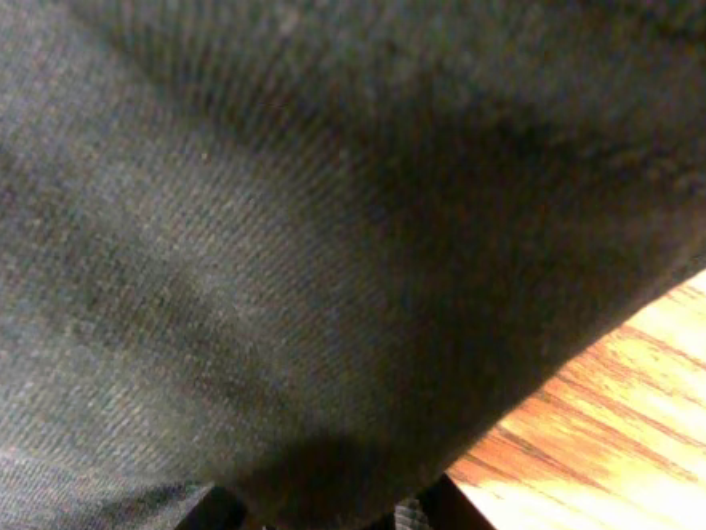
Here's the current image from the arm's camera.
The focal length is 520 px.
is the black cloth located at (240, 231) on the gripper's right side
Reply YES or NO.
NO
